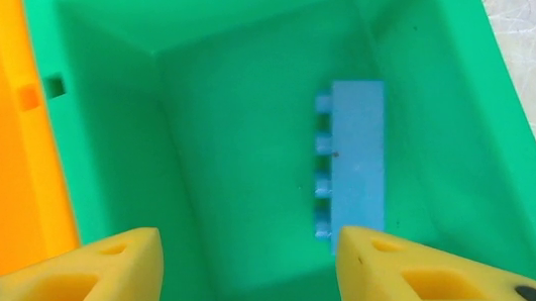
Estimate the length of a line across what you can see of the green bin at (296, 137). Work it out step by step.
Physical size ≈ 11.9 cm
Edge pixels: (74, 216), (504, 65)
Size in pixels = √((504 − 74)² + (216 − 65)²) = 456 px
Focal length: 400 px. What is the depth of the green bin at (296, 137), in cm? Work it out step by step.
Depth = focal length × physical size / size in pixels = 400 × 11.9 / 456 = 10.4 cm
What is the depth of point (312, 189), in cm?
17.4
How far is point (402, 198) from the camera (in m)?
0.168
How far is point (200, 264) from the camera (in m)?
0.170
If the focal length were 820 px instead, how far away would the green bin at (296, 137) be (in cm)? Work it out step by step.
Depth = focal length × physical size / size in pixels = 820 × 11.9 / 456 = 21.4 cm
